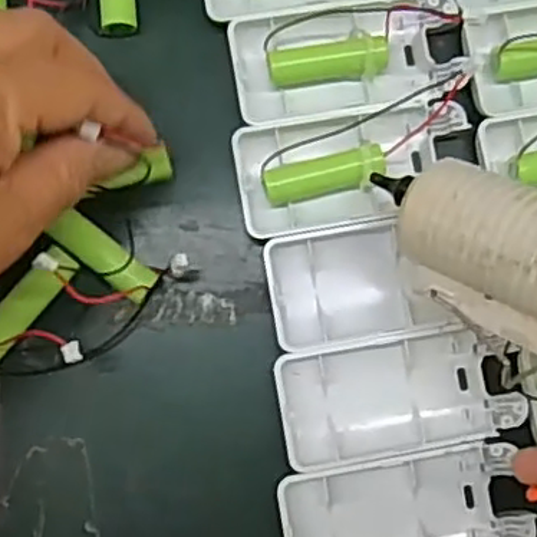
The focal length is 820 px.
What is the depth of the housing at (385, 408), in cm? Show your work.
Edge pixels: (284, 440), (526, 399)
Real size ≈ 9.6 cm
Size in pixels = √((526 − 284)² + (440 − 399)²) = 245 px
Distance from the camera = focal length × real size / size in pixels = 820 × 9.6 / 245 = 32.1 cm
